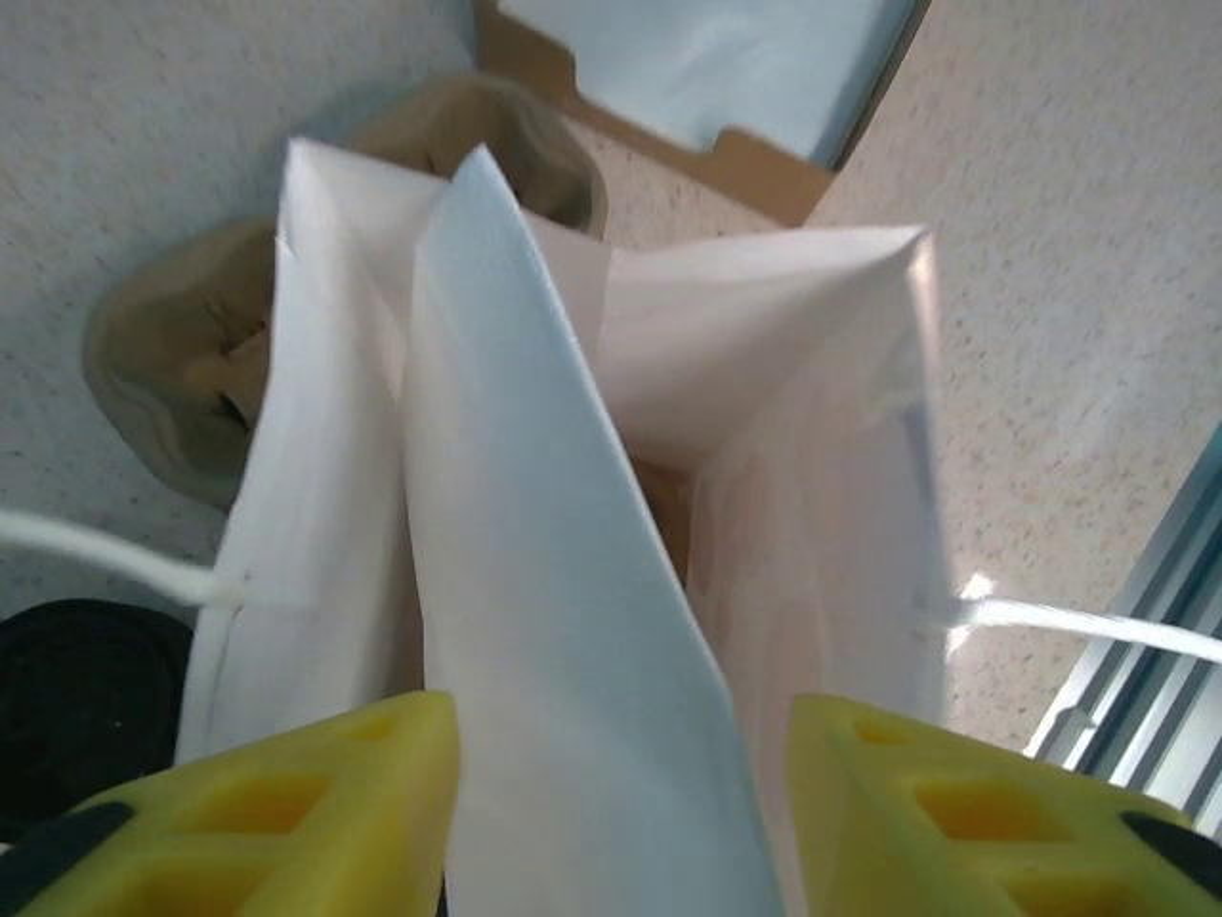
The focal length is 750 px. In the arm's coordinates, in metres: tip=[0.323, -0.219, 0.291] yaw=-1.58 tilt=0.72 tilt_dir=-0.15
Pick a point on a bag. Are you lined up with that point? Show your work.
Bag: at (554, 631)
Where the gripper would land, going straight down: (613, 722)
Error right in the image ≈ -0.008 m
Error up in the image ≈ 0.012 m
Image right, in the arm's axes = (cos(yaw), sin(yaw)) = (cos(-1.58), sin(-1.58)) = (-0.009, -1.000)
Image up, in the arm's axes = (-sin(yaw), cos(yaw)) = (1.000, -0.009)
Move = error right × image right + error up × image up = -0.008 × (-0.009, -1.000) + 0.012 × (1.000, -0.009) = (0.012, 0.008) m
New position = tip + move = (0.323, -0.219) + (0.012, 0.008) = (0.335, -0.211) m
Distance to move = √(0.012² + 0.008²) = 0.014 m
Lined up (within 0.02 m)? 0.014 < 0.02, so yes
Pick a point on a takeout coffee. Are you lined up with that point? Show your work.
Takeout coffee: at (77, 692)
Where the gripper would land, going straight down: (613, 722)
Error right in the image ≈ -0.196 m
Error up in the image ≈ -0.013 m, ignoring height (the point only appears above the landing spot because of the viewpoint)
Image right, in the arm's axes = (cos(yaw), sin(yaw)) = (cos(-1.58), sin(-1.58)) = (-0.009, -1.000)
Image up, in the arm's axes = (-sin(yaw), cos(yaw)) = (1.000, -0.009)
Move = error right × image right + error up × image up = -0.196 × (-0.009, -1.000) + (-0.013) × (1.000, -0.009) = (-0.011, 0.196) m
New position = tip + move = (0.323, -0.219) + (-0.011, 0.196) = (0.312, -0.023) m
Distance to move = √((-0.011)² + 0.196²) = 0.196 m
Lined up (within 0.02 m)? 0.196 ≥ 0.02, so no
